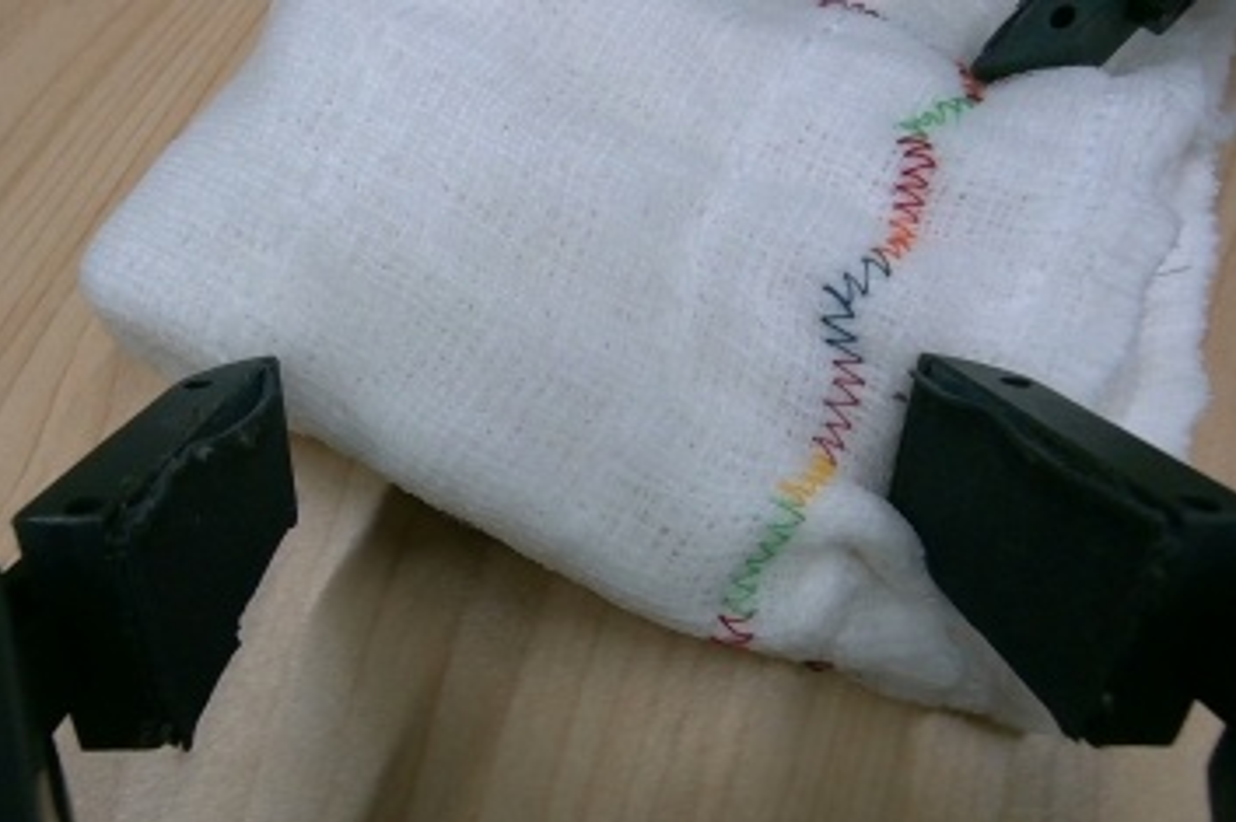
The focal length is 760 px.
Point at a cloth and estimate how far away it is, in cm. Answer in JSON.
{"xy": [586, 264], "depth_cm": 8.7}
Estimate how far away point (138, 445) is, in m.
0.072
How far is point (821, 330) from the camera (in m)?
0.086
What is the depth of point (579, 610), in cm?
10.4
